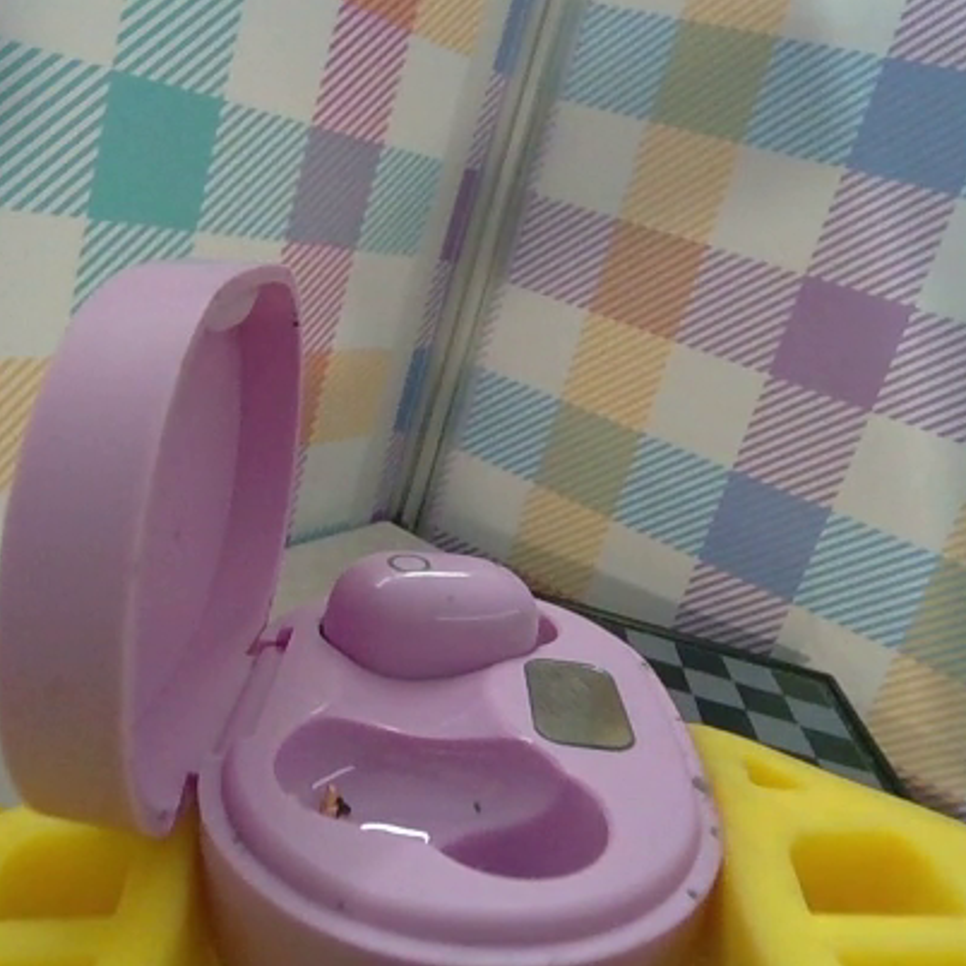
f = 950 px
<question>Compute the real length of the tiny glossy lilac plastic earbud.</question>
<answer>2.0 centimetres</answer>
<question>What's the range from the camera to the pink charging case?</question>
<answer>7.3 centimetres</answer>
